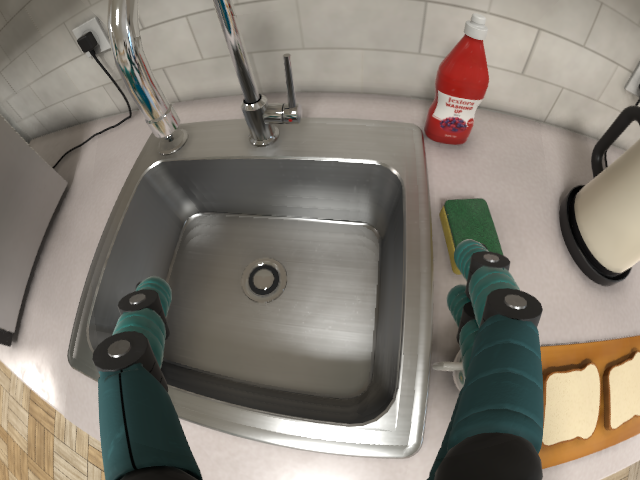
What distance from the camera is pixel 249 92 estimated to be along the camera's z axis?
37.8 centimetres

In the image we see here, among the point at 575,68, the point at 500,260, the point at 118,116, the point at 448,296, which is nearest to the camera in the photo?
the point at 500,260

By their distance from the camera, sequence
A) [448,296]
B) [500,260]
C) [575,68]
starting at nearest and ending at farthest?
[500,260]
[448,296]
[575,68]

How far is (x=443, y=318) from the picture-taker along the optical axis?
0.324 meters

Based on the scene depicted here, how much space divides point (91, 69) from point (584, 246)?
40.12 inches

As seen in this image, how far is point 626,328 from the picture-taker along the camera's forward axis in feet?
0.885

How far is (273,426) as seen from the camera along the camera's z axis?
0.932 ft

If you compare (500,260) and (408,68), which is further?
(408,68)

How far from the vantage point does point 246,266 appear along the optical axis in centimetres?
56.1

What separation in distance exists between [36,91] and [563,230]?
1264 mm

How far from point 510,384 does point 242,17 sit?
548 mm

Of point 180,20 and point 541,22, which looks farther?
point 180,20

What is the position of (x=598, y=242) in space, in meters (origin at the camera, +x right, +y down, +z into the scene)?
(0.397, 0.004, 0.284)

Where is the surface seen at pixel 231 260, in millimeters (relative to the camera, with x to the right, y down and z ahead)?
(-178, 41, 569)

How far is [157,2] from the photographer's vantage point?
335 mm

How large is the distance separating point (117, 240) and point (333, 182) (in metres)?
0.390

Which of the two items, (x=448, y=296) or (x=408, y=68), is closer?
(x=448, y=296)

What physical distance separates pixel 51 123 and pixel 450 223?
110.9 centimetres

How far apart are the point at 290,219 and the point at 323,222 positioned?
68 mm

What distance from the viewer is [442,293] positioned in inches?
13.30

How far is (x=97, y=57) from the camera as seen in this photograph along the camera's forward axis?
42.4 centimetres

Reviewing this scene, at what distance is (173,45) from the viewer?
16.74 inches

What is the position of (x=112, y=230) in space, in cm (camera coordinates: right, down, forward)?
(-36.1, -1.7, 42.2)
